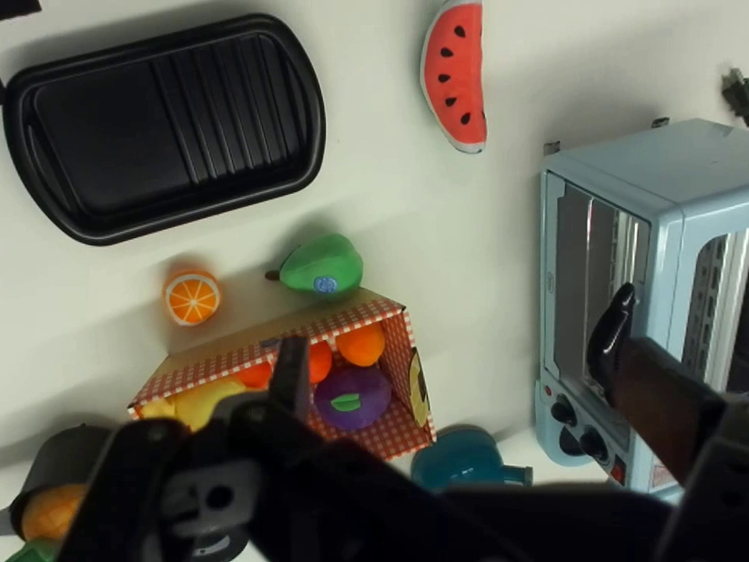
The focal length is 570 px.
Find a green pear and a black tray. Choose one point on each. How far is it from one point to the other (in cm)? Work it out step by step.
Green pear: pixel (321, 265), depth ≈ 54.2 cm
Black tray: pixel (91, 144), depth ≈ 49.3 cm
Gap in the image plane ≈ 22.1 cm
Depth gap = 54.2 - 49.3 = 4.9 cm
Straight-line distance = √(gap in the image plane² + depth gap²) = √(22.1² + 4.9²) = 22.6 cm
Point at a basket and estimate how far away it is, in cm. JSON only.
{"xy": [254, 334], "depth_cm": 58.1}
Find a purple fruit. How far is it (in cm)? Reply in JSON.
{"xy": [353, 398], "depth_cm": 60.5}
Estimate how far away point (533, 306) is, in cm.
70.6
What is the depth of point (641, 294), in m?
0.476
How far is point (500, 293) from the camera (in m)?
0.684
